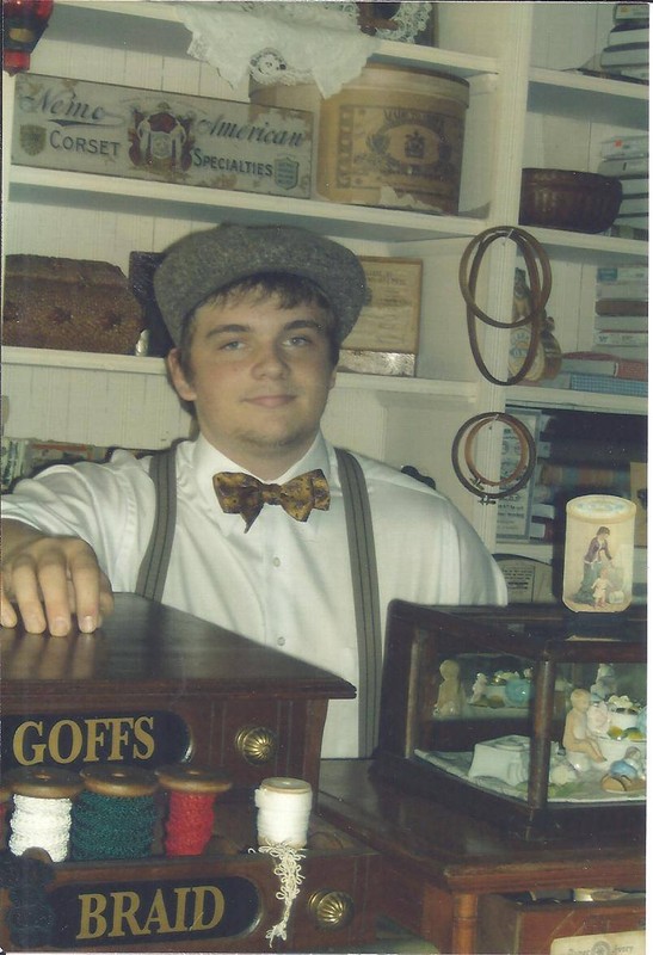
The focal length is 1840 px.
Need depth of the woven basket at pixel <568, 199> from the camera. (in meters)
approx. 2.51 m
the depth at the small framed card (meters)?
approx. 2.45 m
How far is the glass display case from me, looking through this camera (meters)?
approx. 1.50 m
